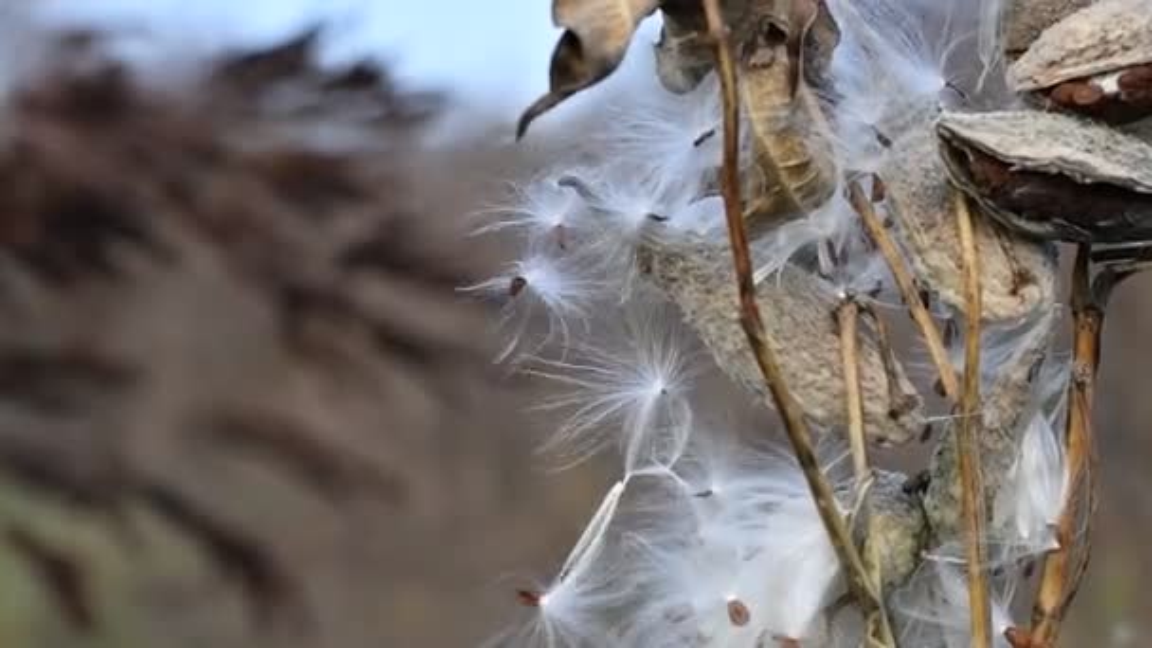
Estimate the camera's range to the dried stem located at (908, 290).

About 712 millimetres

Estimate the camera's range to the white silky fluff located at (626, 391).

About 790 millimetres

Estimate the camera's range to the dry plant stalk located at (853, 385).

About 713 millimetres

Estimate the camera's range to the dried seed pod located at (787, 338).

About 714 millimetres

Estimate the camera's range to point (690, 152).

About 748 millimetres

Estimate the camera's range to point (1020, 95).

About 716 millimetres

